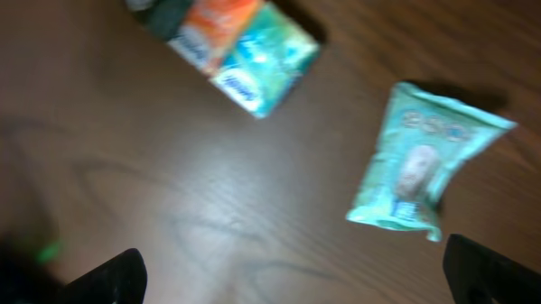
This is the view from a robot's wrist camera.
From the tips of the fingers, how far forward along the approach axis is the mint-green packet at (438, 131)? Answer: 13.4 cm
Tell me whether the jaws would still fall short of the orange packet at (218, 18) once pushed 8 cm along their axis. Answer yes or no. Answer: yes
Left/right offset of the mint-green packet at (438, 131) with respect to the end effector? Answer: 11.1 cm right
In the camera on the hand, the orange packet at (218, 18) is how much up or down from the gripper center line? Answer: 7.8 cm up
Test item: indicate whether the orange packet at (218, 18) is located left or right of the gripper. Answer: left
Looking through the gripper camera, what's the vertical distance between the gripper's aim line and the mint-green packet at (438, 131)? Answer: 0.2 cm up
